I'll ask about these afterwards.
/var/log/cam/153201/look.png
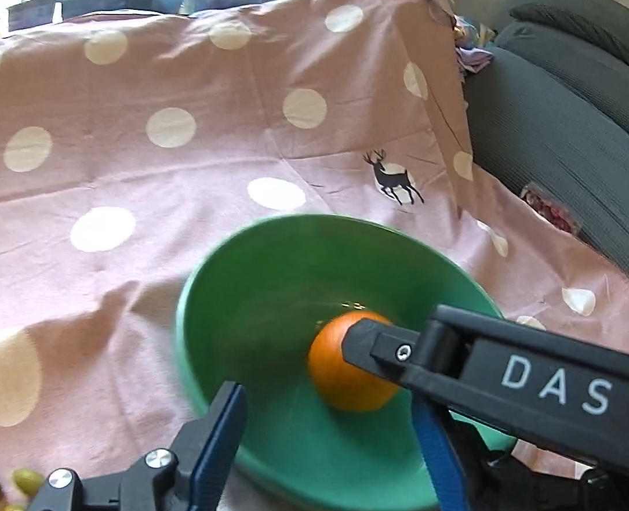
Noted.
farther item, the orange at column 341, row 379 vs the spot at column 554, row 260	The spot at column 554, row 260.
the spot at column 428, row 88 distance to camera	541mm.
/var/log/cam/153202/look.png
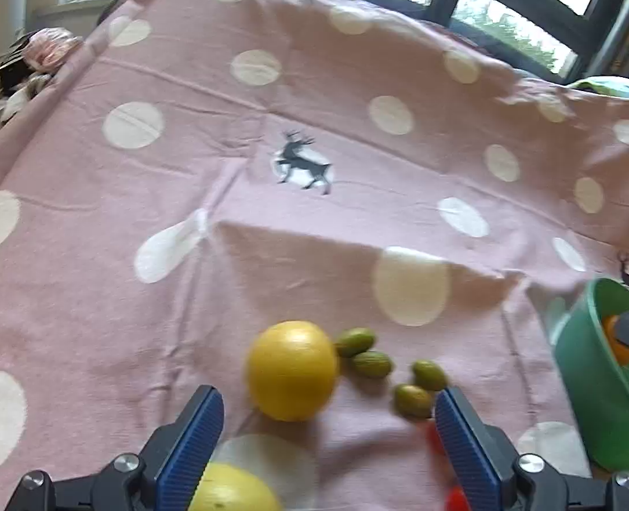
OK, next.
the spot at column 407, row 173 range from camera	433mm.
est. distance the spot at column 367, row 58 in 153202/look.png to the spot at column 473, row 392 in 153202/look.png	476mm.
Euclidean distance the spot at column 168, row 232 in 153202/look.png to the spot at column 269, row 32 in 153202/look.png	362mm.
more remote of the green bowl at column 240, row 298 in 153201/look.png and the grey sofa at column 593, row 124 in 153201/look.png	The grey sofa.
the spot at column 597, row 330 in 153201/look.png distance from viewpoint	396mm.
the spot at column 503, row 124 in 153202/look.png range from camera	519mm.
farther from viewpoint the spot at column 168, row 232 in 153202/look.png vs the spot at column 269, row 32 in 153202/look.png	The spot at column 269, row 32 in 153202/look.png.
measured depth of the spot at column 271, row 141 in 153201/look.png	484mm.
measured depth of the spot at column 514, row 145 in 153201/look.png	581mm.
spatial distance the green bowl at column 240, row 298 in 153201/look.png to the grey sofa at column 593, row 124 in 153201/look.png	763mm.
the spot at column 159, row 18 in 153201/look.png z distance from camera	443mm.
